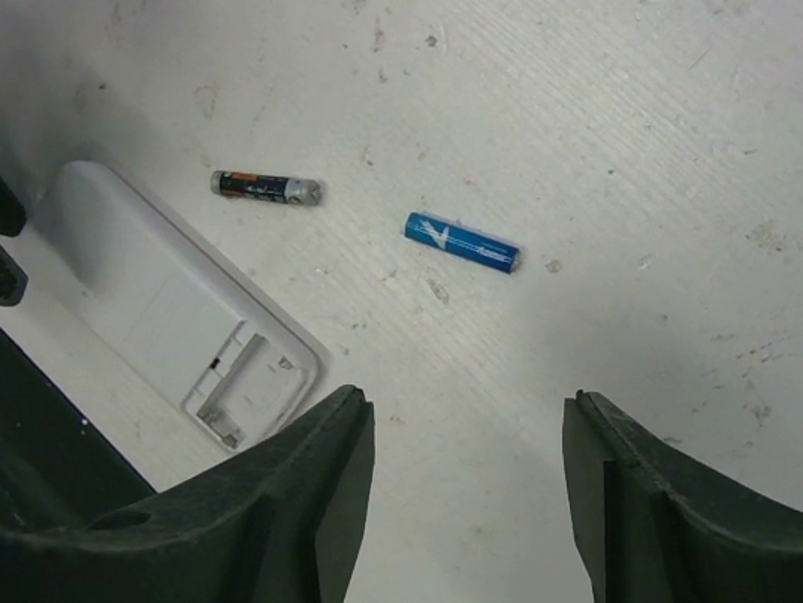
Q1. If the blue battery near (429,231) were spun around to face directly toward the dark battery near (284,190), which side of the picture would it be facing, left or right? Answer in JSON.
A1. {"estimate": "left"}

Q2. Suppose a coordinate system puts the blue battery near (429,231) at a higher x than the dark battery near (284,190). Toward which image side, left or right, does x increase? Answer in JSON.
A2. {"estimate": "right"}

